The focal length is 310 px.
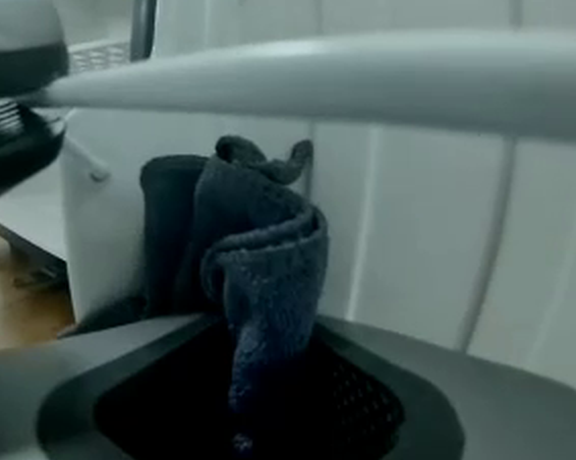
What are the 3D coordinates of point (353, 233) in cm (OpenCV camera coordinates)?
(2.2, 0.1, 10.4)

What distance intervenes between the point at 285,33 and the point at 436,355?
0.364 feet

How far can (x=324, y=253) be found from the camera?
8.8 cm

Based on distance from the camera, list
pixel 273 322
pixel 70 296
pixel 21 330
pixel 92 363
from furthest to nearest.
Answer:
pixel 70 296 > pixel 21 330 > pixel 273 322 > pixel 92 363

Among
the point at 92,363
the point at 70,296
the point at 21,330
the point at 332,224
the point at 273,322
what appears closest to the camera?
the point at 92,363

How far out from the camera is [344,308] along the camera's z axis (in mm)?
113

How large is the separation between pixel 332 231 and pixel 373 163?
27mm

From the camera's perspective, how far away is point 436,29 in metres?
0.072

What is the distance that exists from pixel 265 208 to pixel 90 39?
55.3cm

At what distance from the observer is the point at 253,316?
0.084 meters

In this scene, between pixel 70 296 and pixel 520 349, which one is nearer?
pixel 520 349

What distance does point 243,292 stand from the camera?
8.3 centimetres

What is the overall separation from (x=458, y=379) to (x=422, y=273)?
0.035 metres

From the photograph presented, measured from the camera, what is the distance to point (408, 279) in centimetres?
9.8

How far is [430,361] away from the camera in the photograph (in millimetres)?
74

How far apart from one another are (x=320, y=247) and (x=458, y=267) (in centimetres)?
4.3

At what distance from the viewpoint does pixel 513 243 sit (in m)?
0.079

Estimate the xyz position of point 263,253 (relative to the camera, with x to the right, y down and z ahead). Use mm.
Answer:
(-6, 6, 82)

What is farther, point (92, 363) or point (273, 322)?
point (273, 322)

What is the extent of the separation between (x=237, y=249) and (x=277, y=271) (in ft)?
0.043

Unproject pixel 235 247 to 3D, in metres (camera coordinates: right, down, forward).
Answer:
(-0.015, 0.005, 0.086)

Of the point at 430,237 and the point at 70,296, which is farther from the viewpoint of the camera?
the point at 70,296

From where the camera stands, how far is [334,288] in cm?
11.3
